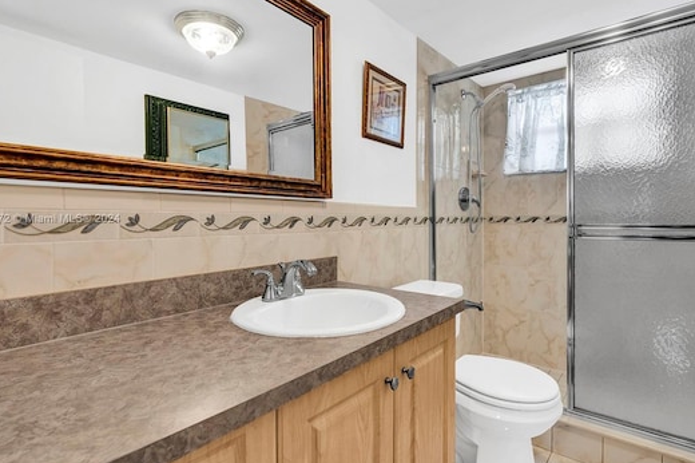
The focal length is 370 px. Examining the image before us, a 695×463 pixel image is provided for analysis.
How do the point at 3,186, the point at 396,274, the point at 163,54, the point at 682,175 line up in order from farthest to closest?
the point at 396,274, the point at 682,175, the point at 163,54, the point at 3,186

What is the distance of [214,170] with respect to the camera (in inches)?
45.5

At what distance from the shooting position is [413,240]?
80.3 inches

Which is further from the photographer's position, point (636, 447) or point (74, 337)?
point (636, 447)

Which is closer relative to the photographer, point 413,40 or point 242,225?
point 242,225

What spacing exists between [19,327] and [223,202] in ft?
1.82

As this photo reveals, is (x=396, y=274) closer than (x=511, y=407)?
No

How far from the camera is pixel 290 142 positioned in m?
1.38

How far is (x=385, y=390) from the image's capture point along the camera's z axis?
0.88 meters

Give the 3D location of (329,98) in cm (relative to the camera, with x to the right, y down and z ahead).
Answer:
(-7, -54, 147)

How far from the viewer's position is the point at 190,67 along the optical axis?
3.67ft

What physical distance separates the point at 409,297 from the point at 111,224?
0.88 meters

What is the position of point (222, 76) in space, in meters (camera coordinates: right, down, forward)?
(-0.39, -0.50, 1.19)

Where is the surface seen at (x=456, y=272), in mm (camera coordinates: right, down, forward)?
(736, 268, 2400)

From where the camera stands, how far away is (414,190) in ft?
6.79

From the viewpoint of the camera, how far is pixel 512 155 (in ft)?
8.31

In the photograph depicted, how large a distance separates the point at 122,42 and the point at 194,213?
478 millimetres

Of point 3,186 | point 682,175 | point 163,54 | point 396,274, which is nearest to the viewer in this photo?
point 3,186

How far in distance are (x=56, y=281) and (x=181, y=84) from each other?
606 mm

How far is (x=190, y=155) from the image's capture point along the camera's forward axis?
3.66 ft

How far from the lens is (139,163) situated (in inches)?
39.6

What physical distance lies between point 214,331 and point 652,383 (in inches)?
68.6

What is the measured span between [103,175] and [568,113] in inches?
70.7
